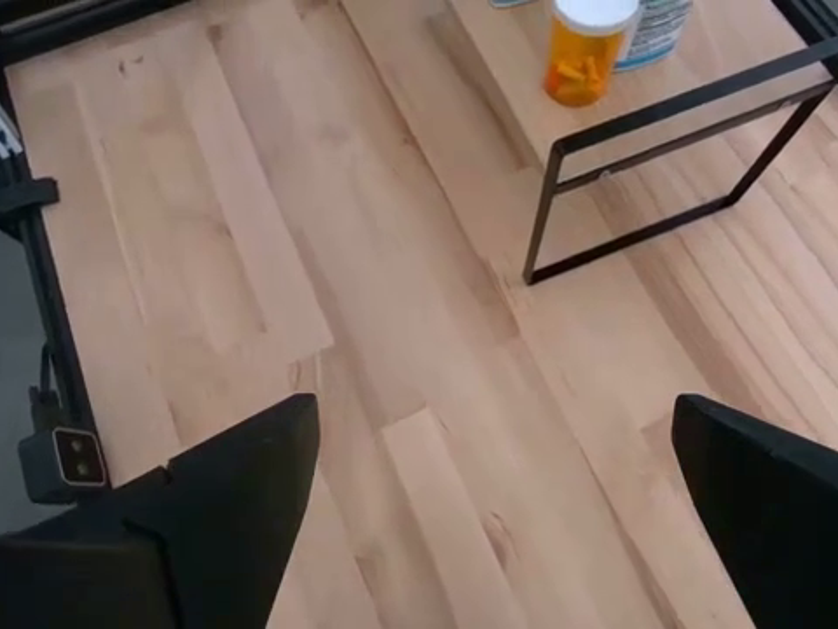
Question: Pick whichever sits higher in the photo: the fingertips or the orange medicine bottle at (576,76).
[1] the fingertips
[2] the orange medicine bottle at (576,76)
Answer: [2] the orange medicine bottle at (576,76)

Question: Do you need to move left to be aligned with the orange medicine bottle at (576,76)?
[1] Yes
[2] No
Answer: [2] No

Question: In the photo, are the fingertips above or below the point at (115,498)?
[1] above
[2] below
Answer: [1] above

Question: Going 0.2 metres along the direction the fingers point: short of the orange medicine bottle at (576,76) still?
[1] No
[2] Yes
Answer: [2] Yes

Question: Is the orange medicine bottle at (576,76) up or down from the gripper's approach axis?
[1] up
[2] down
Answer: [1] up

